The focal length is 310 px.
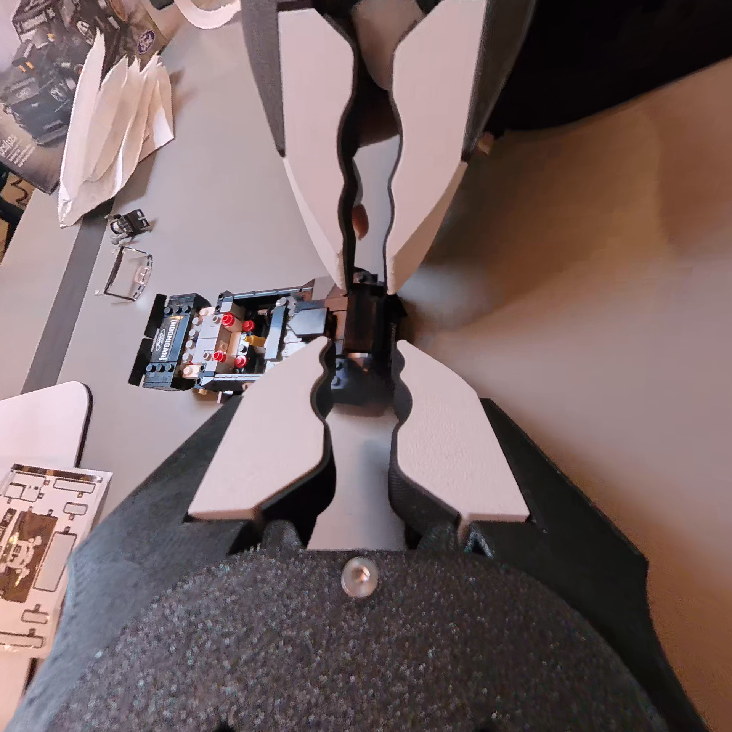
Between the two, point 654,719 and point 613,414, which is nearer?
point 654,719

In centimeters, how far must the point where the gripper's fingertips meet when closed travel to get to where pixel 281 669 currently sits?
11.5

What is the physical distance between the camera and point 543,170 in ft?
0.582

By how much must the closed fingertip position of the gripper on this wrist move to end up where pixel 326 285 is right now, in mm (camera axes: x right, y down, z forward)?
(-21, -35, 26)

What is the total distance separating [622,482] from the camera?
123mm

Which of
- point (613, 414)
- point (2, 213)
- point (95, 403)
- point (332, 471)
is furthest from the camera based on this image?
point (2, 213)

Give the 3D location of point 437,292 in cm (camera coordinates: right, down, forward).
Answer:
(4.1, -4.2, 17.6)

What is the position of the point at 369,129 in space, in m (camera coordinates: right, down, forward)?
(0.002, -0.119, 0.154)

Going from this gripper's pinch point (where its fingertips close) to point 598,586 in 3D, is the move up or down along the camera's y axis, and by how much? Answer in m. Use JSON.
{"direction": "down", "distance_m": 0.047}

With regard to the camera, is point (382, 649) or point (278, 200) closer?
point (382, 649)

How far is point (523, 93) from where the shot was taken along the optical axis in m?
0.180

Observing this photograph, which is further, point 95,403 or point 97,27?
point 97,27

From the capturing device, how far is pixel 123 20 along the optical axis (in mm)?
378

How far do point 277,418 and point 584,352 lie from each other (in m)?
0.140

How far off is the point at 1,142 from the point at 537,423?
1.966 ft

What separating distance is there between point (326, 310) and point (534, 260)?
0.113m

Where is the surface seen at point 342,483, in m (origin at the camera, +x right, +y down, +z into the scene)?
(-0.012, 0.061, 0.161)

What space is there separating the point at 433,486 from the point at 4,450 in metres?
0.372

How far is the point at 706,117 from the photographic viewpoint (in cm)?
15.6

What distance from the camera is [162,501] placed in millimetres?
64

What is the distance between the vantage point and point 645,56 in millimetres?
161

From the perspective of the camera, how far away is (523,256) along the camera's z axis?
166mm

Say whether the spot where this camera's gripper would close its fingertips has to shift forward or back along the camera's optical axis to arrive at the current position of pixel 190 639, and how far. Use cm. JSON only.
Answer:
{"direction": "back", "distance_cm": 10.1}

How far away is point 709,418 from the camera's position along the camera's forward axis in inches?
4.75

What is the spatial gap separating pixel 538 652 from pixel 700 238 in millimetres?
190

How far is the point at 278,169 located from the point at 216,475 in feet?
0.893

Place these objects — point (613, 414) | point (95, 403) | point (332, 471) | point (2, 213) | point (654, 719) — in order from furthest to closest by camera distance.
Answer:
point (2, 213) → point (95, 403) → point (613, 414) → point (332, 471) → point (654, 719)
